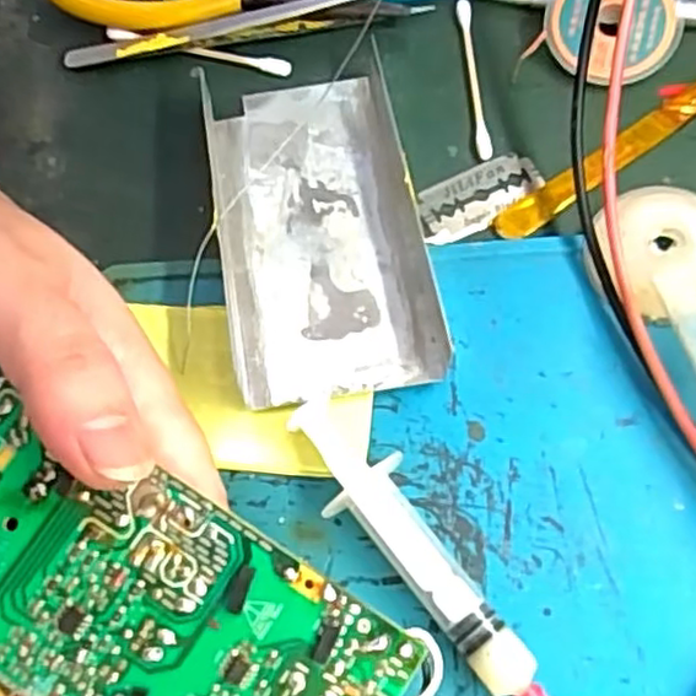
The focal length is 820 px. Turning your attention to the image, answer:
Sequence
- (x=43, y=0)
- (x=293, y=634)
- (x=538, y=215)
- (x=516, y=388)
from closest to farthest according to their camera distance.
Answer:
(x=293, y=634) < (x=516, y=388) < (x=538, y=215) < (x=43, y=0)

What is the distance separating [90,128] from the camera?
292mm

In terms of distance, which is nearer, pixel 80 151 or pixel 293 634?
pixel 293 634

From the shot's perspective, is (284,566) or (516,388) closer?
(284,566)

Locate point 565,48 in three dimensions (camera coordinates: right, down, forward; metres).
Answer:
(0.075, -0.103, 0.287)

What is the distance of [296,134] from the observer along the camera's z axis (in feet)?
0.945

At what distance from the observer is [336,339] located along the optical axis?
0.247 meters

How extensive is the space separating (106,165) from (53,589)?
160 mm

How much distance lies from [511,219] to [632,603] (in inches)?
4.88

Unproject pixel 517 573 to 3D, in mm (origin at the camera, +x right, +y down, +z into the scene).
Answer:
(46, 61, 218)

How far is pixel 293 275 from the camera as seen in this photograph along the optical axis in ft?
0.850

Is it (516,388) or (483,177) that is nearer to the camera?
(516,388)

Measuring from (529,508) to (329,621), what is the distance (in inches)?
2.95

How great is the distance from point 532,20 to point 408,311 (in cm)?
13.2

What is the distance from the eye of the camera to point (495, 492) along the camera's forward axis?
0.228 meters

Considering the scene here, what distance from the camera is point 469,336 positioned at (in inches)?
9.81

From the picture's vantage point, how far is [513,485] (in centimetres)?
22.9

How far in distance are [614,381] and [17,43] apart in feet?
0.819

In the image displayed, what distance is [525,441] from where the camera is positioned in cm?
23.5

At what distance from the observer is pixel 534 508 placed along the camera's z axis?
0.740 feet

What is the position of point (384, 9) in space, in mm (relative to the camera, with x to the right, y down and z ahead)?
(14, -125, 307)

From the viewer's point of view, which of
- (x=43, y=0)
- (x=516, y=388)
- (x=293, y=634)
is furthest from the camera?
(x=43, y=0)

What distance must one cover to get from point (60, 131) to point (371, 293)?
129mm
